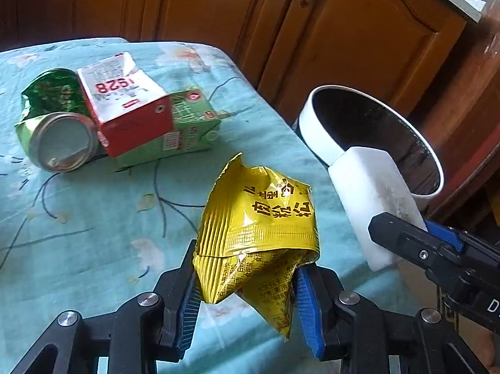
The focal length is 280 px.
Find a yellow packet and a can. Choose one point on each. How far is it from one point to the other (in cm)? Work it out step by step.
Yellow packet: at (258, 230), depth ≈ 10.2 cm
Can: at (60, 141), depth ≈ 16.8 cm
Offset across the image ≈ 14.7 cm
Depth offset = 16.8 − 10.2 = 6.6 cm
Straight-line distance = √(offset across the image² + depth offset²) = √(14.7² + 6.6²) = 16.1 cm
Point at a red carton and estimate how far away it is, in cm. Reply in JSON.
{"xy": [130, 110], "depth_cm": 16.3}
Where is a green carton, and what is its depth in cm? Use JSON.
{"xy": [195, 120], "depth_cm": 21.5}
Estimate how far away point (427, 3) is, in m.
0.490
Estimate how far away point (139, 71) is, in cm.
19.2
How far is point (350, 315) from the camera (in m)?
0.071
